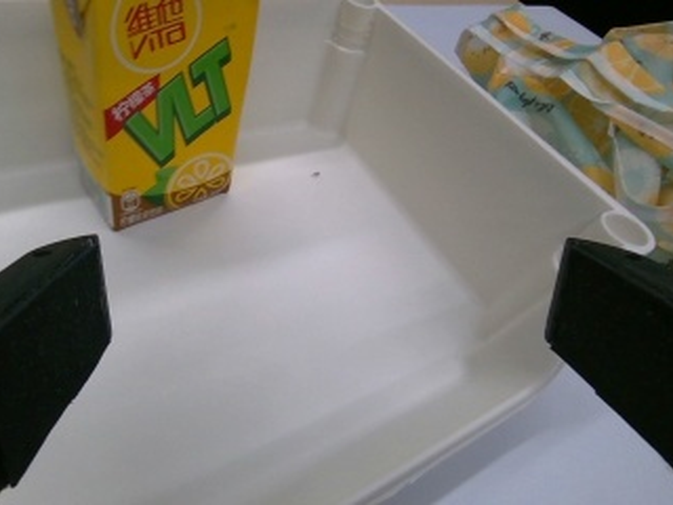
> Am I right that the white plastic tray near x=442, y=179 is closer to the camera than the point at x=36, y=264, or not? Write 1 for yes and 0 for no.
0
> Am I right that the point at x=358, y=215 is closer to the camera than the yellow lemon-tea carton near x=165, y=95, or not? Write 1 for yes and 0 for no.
0
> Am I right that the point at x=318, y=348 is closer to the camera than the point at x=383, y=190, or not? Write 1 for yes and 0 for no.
1
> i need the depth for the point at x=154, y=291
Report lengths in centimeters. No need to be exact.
19 centimetres
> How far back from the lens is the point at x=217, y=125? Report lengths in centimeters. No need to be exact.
20 centimetres
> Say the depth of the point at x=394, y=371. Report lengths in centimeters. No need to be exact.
20 centimetres
